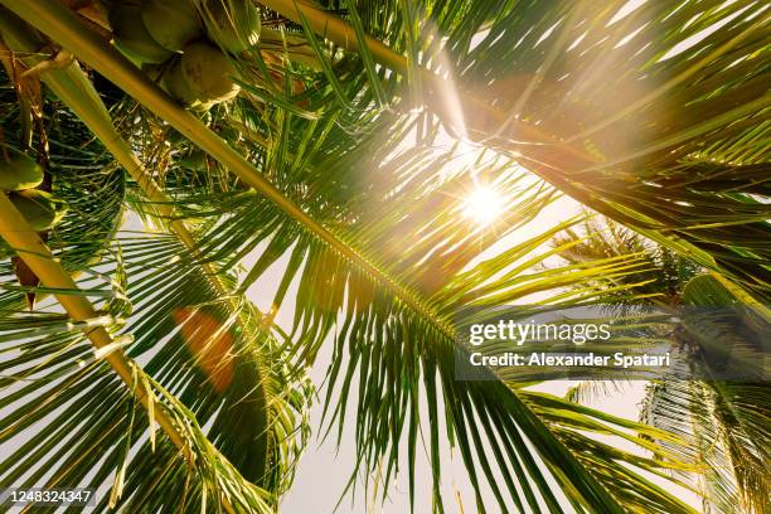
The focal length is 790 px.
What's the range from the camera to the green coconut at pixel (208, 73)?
2.48 meters

